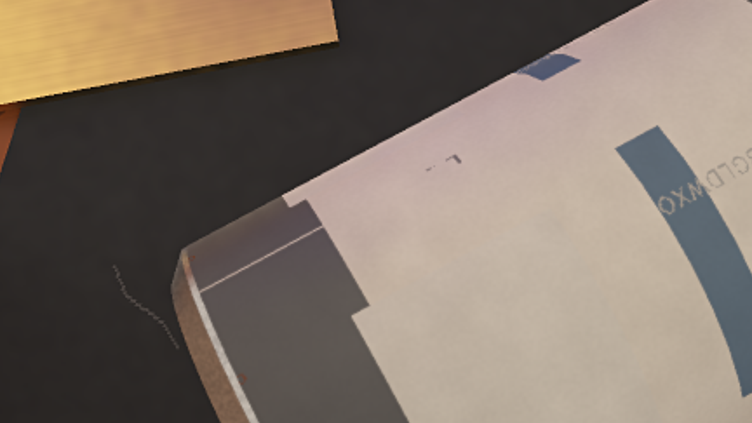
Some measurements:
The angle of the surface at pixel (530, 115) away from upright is 56 deg.
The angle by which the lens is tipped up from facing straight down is 19 deg.
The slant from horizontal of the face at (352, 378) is 1 deg.
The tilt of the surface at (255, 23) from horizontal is 0 deg.
